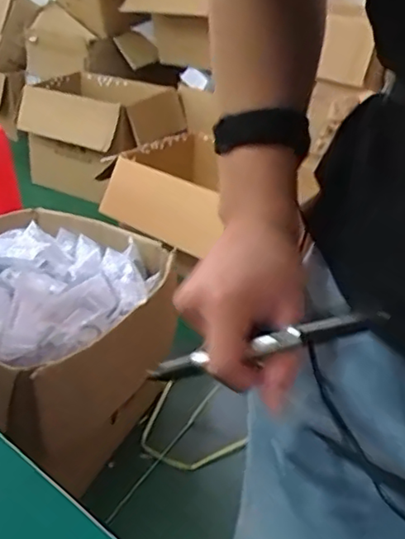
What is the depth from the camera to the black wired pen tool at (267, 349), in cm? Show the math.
Opposite edges: (147, 377), (385, 314)
True size across the view: about 15.7 cm
Size in the image = sqrt((385 - 147)^2 + (377 - 314)^2) = 246 px
Focal length: about 600 px
Distance = focal length * true size / size in the image = 600 * 15.7 / 246 = 38.3 cm
